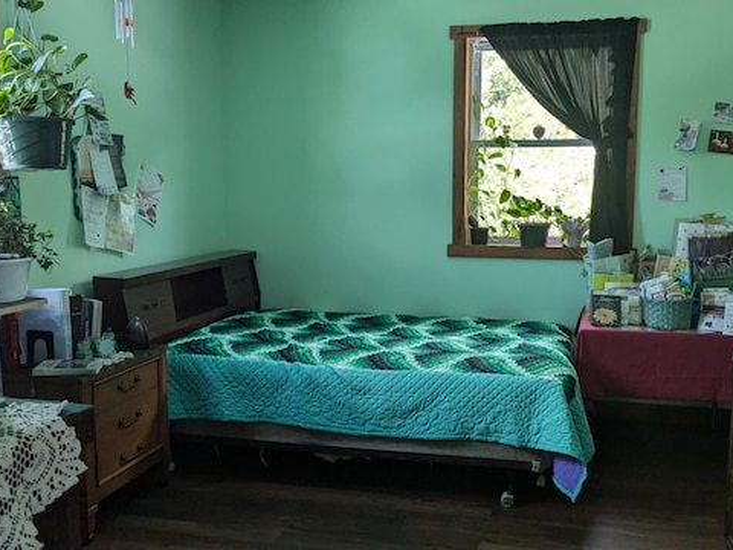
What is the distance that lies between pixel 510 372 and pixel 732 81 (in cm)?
201

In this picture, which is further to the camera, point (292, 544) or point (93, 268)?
point (93, 268)

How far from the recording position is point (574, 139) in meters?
4.07

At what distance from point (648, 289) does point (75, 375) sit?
8.19ft

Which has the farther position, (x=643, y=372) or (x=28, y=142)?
(x=643, y=372)

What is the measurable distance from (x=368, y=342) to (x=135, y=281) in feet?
3.64

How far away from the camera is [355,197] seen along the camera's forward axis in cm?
439

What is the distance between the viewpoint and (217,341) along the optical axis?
3.57m

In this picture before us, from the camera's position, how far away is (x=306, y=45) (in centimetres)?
436

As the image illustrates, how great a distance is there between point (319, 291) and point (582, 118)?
1813mm

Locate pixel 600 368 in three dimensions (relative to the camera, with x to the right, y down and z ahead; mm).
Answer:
(1093, 438, 3421)

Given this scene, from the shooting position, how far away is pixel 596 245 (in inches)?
149

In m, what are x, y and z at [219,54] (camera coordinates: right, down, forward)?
(-0.87, -1.31, 4.49)

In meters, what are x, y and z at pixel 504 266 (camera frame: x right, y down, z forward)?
(0.78, -0.05, 4.17)

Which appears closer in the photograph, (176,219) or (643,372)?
(643,372)

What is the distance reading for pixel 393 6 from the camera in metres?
4.19

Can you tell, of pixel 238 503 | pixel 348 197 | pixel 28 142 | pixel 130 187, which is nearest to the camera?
pixel 28 142

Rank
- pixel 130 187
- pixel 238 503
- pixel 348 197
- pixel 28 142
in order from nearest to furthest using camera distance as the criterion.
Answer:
1. pixel 28 142
2. pixel 238 503
3. pixel 130 187
4. pixel 348 197

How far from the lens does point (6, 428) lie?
163 centimetres

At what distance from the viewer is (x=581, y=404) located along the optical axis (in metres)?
3.14

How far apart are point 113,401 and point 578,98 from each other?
8.98 ft

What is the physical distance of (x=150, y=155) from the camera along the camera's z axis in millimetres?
3832

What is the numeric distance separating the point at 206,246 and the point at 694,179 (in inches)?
108
